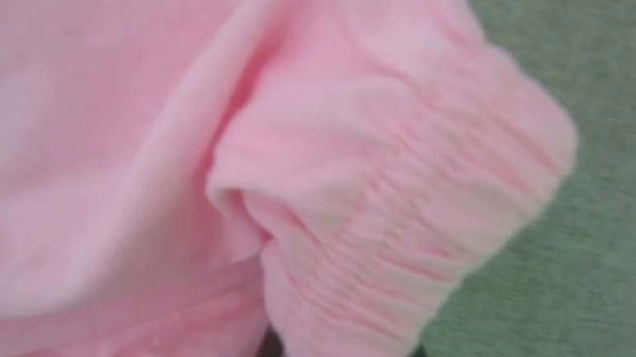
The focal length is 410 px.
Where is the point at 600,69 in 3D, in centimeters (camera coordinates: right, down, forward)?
(7.5, -2.9, 10.6)

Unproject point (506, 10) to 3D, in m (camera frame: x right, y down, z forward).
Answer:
(0.047, -0.042, 0.104)

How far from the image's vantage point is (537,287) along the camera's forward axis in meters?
0.110

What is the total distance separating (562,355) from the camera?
4.39 inches

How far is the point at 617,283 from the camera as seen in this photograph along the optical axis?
0.110m

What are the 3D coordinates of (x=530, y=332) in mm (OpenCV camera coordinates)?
(62, 45, 111)

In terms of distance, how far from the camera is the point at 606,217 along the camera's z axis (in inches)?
4.25

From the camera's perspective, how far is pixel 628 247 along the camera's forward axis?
0.109 meters

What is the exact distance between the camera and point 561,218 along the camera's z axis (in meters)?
0.108

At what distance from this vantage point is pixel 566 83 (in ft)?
0.346

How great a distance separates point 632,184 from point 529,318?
0.155 feet

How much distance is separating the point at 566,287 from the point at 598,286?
0.010m

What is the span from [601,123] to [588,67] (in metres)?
0.015

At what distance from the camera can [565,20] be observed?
105 mm

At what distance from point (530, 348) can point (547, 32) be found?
8.8 centimetres

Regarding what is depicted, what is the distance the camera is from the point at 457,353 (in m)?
0.111
